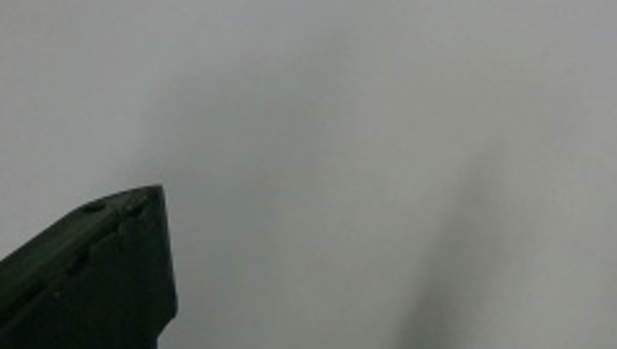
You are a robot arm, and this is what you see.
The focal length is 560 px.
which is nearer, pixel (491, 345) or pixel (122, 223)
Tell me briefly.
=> Pixel (122, 223), it seems.
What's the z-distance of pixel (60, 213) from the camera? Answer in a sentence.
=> I'd estimate 20.3 centimetres.
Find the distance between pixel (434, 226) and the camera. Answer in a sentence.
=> I'd estimate 19.0 centimetres.
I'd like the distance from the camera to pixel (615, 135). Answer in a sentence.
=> Its depth is about 19.6 centimetres.
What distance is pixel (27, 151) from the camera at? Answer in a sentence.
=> Pixel (27, 151) sits about 21.2 centimetres away.
